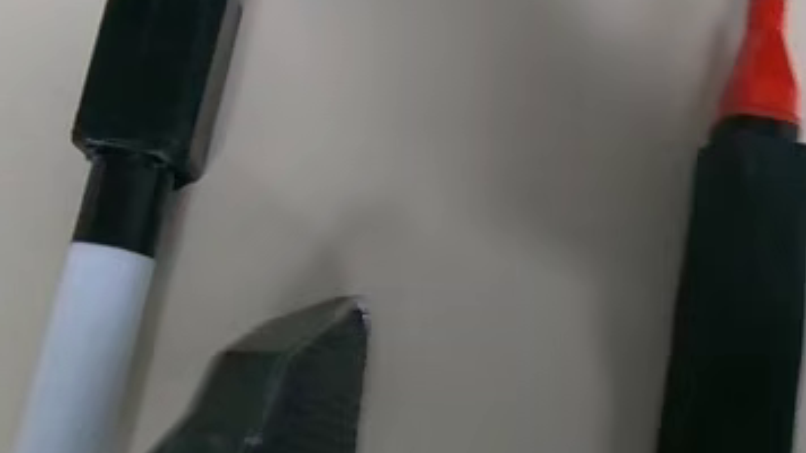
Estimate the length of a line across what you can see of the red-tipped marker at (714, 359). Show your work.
Real span: about 1.6 cm
Edges: (669, 355), (799, 369)
Span in the image = sqrt((799 - 669)^2 + (369 - 355)^2) = 131 px
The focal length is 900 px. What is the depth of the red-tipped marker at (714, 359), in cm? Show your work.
Distance from the camera = focal length * real span / span in the image = 900 * 1.6 / 131 = 11.0 cm
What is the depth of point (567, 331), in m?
0.113
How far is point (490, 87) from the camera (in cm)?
11.7
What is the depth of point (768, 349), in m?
0.112
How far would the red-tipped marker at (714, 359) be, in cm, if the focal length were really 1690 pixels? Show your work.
Distance from the camera = focal length * real span / span in the image = 1690 * 1.6 / 131 = 20.6 cm
